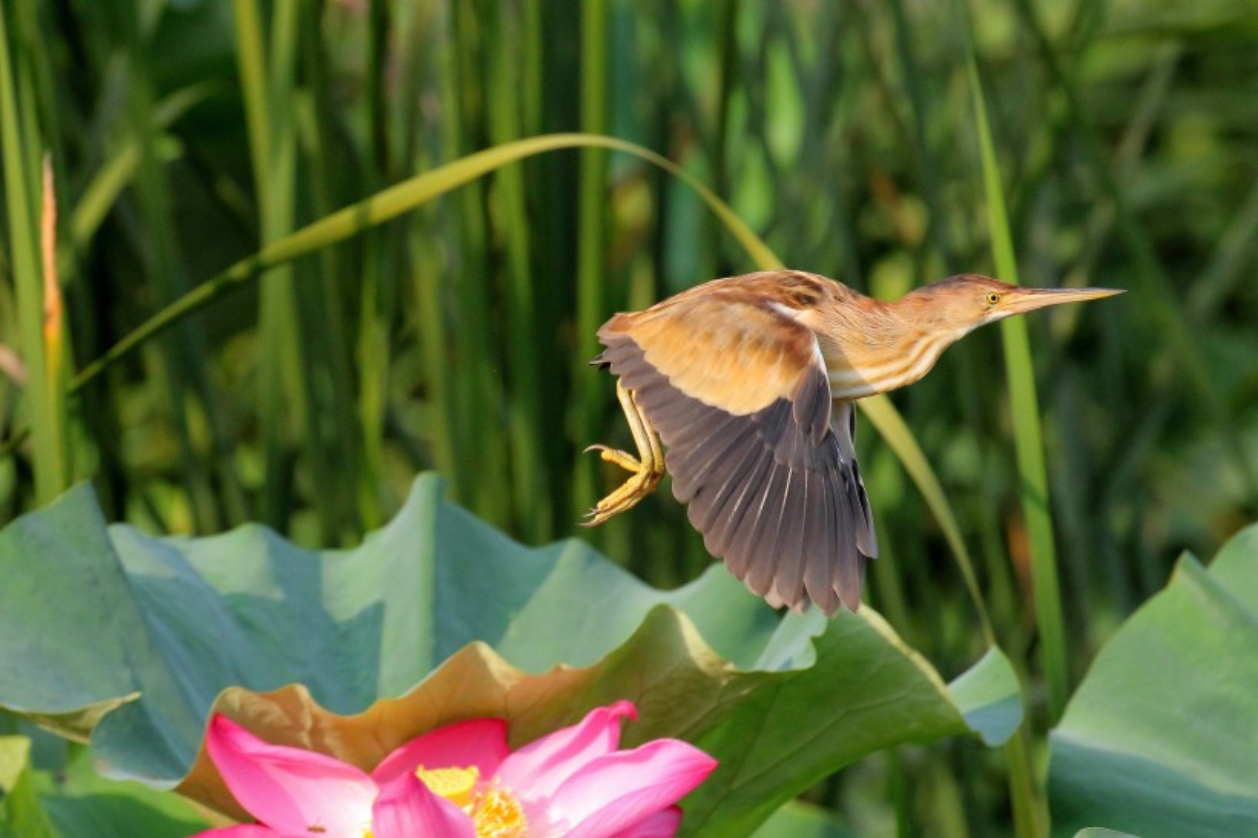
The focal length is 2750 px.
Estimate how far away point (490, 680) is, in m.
1.121
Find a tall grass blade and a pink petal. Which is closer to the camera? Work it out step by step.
Tall grass blade: at (1027, 428), depth ≈ 128.1 cm
Pink petal: at (563, 752), depth ≈ 110.1 cm
Compare the depths: 110.1 < 128.1
Answer: pink petal
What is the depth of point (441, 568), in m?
1.410
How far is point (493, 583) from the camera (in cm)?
142.6
